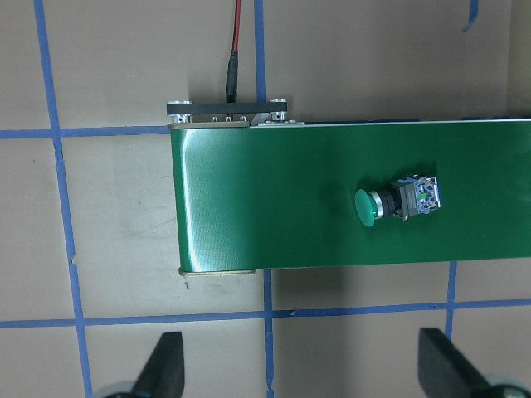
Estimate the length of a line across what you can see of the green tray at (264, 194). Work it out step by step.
Real size ≈ 14.7 cm
Edge pixels: (350, 125), (354, 264)
Size in the image = √((354 - 350)² + (264 - 125)²) = 139 px
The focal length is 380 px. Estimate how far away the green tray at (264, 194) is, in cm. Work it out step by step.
Distance = focal length · real size / size in the image = 380 · 14.7 / 139 = 40.2 cm
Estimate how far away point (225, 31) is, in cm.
42.9
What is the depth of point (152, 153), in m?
0.452
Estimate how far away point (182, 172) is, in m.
0.386
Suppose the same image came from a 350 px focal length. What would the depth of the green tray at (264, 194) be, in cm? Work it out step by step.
Distance = focal length · real size / size in the image = 350 · 14.7 / 139 = 37.0 cm
